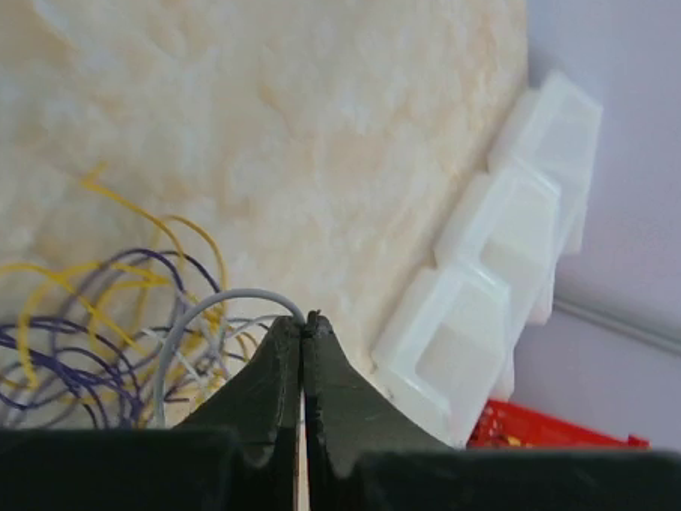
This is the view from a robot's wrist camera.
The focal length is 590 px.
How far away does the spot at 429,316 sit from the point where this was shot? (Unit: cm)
The spot at 429,316 sits about 51.9 cm away.
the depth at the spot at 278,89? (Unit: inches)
Roughly 12.0 in.
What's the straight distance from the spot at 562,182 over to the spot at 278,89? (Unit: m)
roughly 0.534 m
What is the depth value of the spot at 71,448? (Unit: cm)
Roughly 3.3 cm from the viewpoint.
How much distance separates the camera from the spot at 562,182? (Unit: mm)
I'd estimate 741 mm.
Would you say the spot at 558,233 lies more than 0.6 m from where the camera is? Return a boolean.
True
